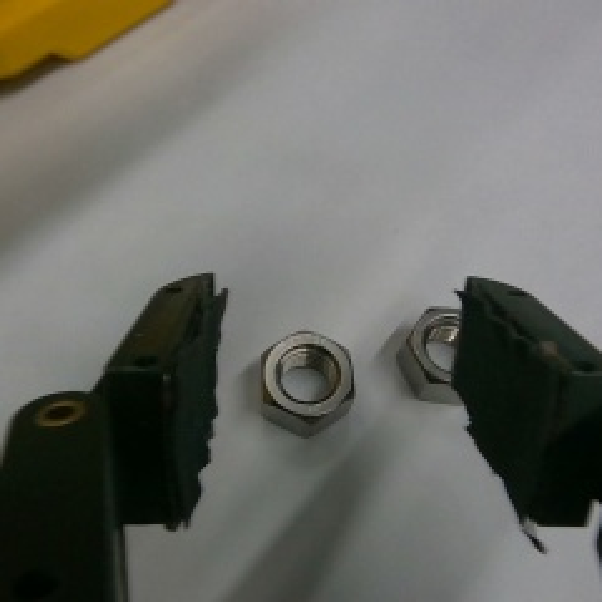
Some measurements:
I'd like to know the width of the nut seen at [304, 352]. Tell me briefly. It measures about 2.0 centimeters.
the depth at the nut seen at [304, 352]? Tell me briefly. About 13.0 centimeters.
